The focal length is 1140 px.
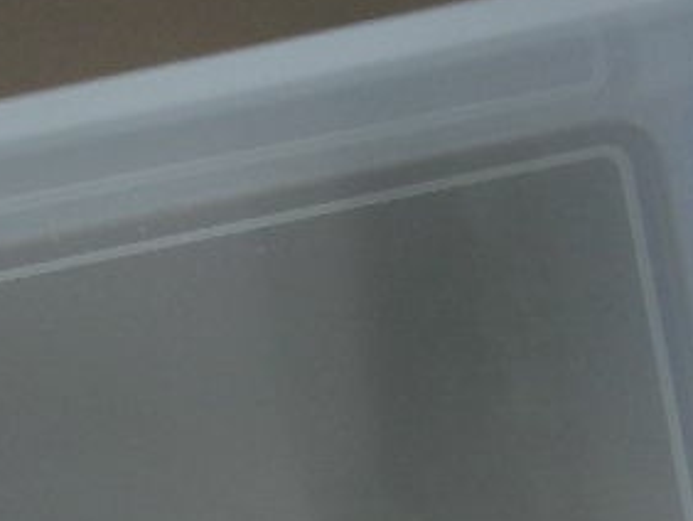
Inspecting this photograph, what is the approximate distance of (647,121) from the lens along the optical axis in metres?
0.236

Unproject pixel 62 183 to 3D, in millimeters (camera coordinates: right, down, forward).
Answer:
(-56, -15, 222)

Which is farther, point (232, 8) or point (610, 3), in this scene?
point (232, 8)

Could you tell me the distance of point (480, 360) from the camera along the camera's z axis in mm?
233

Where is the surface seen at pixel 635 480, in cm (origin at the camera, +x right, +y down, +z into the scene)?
(5.7, 4.4, 23.7)

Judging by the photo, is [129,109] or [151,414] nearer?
[129,109]

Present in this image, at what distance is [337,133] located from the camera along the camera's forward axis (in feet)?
0.752

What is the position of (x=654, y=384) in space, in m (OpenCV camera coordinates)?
(0.061, 0.025, 0.238)

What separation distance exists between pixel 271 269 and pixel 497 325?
4.7 centimetres

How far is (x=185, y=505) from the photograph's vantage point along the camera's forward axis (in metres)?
0.226

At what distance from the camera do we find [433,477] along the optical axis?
0.232 meters

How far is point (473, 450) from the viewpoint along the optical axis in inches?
9.19

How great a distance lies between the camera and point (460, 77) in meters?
0.231

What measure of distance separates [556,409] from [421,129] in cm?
6.2

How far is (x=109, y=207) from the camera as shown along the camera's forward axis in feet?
0.735

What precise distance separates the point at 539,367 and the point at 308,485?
0.170 ft

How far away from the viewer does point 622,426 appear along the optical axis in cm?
23.7

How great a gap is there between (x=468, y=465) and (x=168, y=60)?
101mm

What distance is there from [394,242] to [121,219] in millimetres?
54

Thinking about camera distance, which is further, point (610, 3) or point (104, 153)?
point (104, 153)

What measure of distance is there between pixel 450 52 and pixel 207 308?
0.106 m
